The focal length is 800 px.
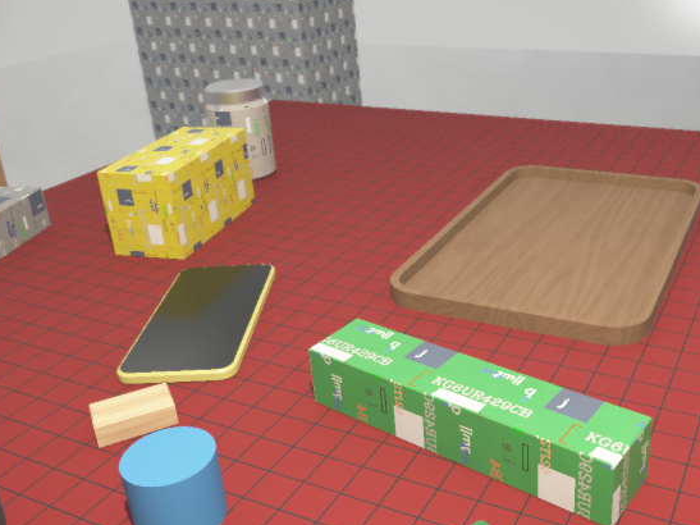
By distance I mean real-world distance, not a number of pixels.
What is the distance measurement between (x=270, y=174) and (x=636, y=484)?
22.87 inches

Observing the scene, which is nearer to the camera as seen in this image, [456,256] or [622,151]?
[456,256]

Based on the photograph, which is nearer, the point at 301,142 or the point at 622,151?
the point at 622,151

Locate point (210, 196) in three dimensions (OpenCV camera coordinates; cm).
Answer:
(-12.3, -5.8, 72.1)

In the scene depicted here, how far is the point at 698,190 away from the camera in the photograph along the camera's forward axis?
0.696 metres

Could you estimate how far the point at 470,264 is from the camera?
623mm

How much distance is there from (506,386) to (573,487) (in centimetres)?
6.4

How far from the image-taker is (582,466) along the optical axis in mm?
357

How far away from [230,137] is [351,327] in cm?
32.8

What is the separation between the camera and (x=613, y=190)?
2.438ft

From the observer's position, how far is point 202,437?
0.396m

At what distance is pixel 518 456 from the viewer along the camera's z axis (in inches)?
15.03

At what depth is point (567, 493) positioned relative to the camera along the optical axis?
1.212 ft

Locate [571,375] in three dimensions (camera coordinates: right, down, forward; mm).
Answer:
(134, 69, 475)

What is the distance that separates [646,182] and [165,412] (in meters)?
0.498

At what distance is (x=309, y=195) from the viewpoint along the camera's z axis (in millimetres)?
810
